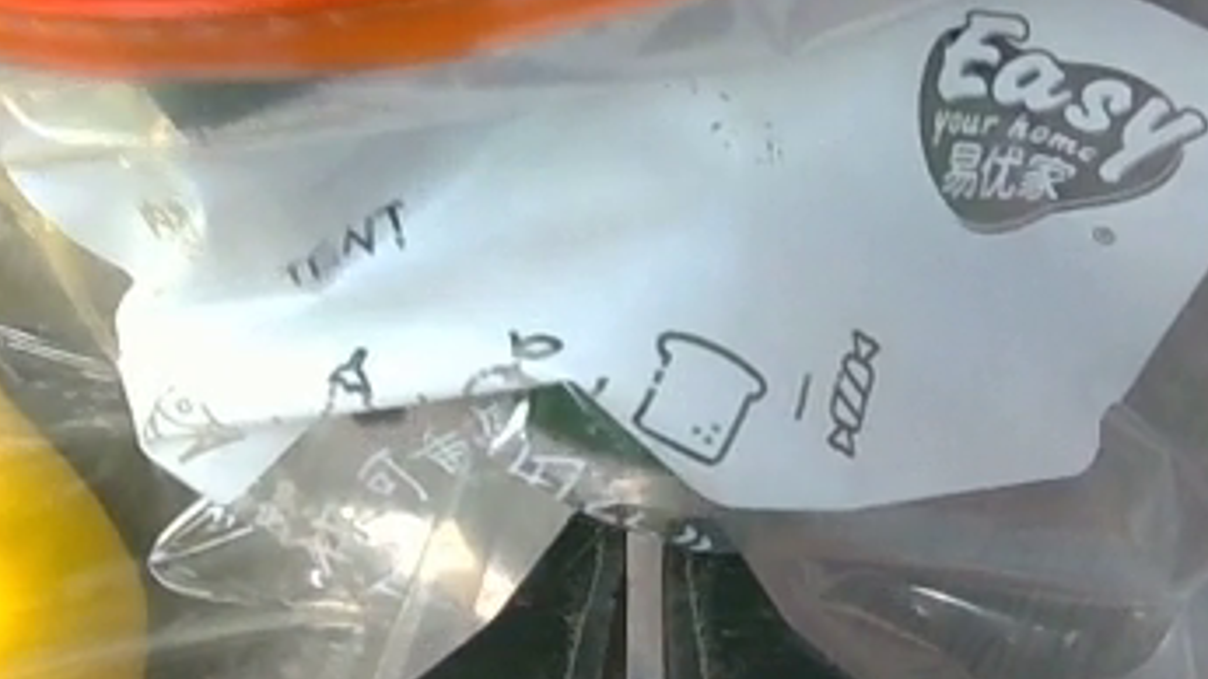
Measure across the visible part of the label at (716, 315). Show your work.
Real size: about 3.8 cm
Edges: (658, 79), (764, 508)
Size in pixels = sqrt((764 - 658)^2 + (508 - 79)^2) = 442 px
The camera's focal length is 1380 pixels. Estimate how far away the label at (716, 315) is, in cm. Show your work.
Distance from the camera = focal length * real size / size in pixels = 1380 * 3.8 / 442 = 11.9 cm
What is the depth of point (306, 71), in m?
0.103
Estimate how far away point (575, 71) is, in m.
0.110
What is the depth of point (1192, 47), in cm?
12.1
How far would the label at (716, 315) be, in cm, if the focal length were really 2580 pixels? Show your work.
Distance from the camera = focal length * real size / size in pixels = 2580 * 3.8 / 442 = 22.2 cm
